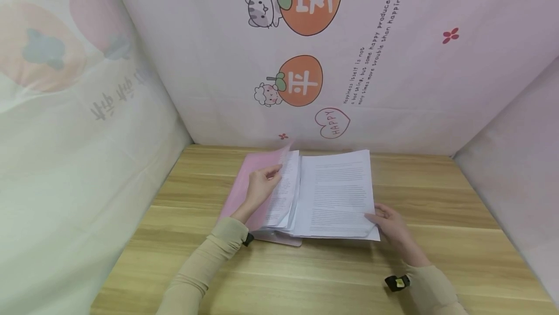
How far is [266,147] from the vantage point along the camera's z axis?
807 mm

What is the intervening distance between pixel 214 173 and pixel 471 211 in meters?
0.800

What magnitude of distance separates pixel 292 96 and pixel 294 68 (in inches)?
3.53

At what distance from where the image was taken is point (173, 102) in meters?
0.706

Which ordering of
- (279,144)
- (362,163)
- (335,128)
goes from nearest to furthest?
(362,163)
(335,128)
(279,144)

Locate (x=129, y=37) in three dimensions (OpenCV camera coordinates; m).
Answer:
(-0.361, -0.333, 0.520)

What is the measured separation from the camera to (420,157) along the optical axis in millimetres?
772

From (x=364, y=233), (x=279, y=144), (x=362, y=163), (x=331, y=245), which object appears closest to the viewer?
(x=364, y=233)

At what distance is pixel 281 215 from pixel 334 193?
179 mm

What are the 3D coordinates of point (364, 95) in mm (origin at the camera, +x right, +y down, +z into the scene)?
(255, -194, 588)

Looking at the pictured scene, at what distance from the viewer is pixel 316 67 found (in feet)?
1.767

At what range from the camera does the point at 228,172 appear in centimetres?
72.3

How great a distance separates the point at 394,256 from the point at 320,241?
18.2 centimetres

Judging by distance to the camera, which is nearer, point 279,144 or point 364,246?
point 364,246

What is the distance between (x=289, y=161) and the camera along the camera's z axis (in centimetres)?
67.5

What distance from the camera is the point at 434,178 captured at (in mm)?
671

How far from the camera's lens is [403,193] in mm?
633

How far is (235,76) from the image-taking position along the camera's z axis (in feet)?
1.929

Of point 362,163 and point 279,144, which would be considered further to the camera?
point 279,144

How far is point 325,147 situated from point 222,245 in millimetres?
536

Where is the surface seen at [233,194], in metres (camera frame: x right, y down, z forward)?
(-0.128, 0.130, 0.656)

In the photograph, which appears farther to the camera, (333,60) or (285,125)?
(285,125)

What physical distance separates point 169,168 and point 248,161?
0.288 m
